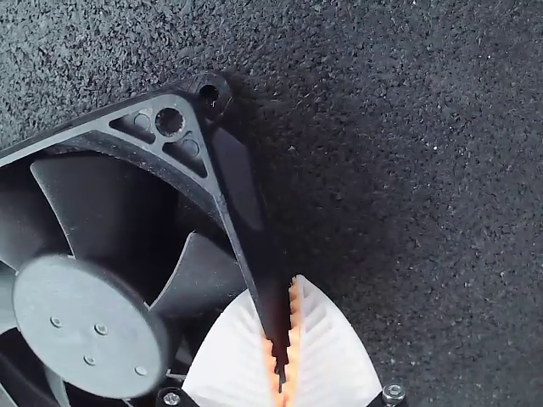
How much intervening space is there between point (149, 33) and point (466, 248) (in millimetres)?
93

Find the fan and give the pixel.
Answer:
[110, 280]

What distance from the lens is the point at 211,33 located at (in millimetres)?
96

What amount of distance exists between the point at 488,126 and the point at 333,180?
3.9cm

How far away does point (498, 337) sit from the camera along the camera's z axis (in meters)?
0.118

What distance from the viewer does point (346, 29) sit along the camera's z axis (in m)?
0.091

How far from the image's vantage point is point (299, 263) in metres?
0.117

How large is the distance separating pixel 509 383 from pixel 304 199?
93 millimetres

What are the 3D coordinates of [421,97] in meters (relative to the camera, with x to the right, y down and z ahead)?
(0.031, -0.025, 0.095)

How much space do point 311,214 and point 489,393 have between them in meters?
0.087

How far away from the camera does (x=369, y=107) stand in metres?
0.098

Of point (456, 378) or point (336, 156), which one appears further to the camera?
point (456, 378)

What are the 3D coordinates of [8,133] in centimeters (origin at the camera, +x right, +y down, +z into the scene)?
(-7.9, -2.4, 11.4)

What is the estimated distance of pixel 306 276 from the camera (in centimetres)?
11.8

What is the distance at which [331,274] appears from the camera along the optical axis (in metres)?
0.117

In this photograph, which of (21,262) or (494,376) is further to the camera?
(494,376)

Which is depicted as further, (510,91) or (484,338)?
(484,338)

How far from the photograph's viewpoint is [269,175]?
0.108m
